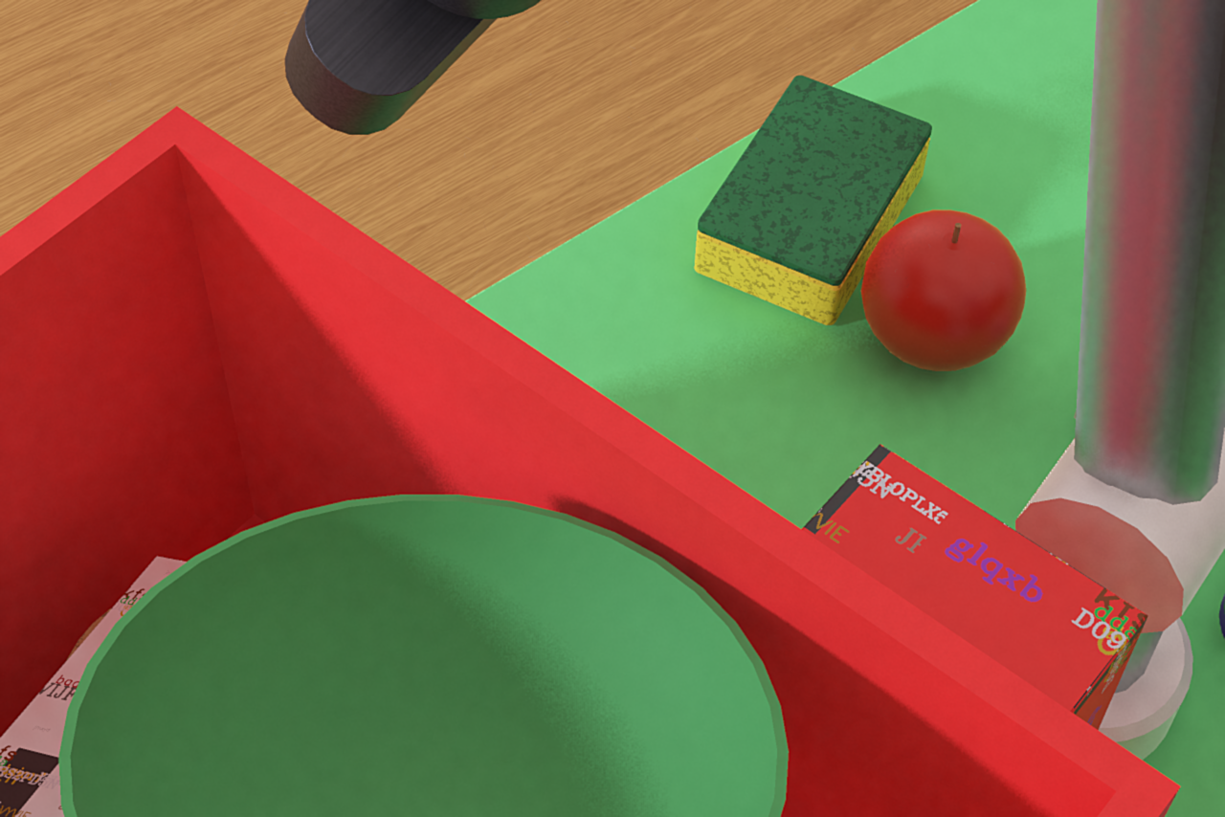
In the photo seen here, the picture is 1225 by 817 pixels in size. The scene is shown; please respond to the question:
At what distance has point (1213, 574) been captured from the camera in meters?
0.85

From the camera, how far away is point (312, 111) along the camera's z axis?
2.300 ft

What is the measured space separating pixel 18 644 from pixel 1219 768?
1.483 ft

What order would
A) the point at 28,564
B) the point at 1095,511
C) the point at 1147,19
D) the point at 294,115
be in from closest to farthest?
the point at 1147,19
the point at 1095,511
the point at 28,564
the point at 294,115

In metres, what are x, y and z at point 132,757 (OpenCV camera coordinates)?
(-0.133, 0.096, 0.579)

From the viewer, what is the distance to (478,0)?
2.216 ft

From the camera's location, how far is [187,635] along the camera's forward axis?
607 millimetres

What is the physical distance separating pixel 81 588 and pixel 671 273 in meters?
0.30

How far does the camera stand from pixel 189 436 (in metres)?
0.78

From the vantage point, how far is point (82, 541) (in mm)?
763

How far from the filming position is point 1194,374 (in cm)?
63.3

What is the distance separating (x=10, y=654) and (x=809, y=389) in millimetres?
347

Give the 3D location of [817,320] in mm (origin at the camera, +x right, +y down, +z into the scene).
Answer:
(90, -38, 919)

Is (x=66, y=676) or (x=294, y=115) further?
(x=294, y=115)

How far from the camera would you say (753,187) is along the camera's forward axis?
92.4 centimetres

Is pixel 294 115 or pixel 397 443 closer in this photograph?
pixel 397 443

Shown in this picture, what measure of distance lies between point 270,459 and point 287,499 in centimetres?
2.3

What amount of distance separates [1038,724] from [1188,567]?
141 mm

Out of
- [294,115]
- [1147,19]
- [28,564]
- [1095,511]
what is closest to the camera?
[1147,19]

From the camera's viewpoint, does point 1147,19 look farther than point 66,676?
No

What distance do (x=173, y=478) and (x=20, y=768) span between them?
15.3 centimetres

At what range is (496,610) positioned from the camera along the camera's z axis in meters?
0.64

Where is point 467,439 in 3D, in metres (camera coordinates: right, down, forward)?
(-0.047, 0.010, 0.674)
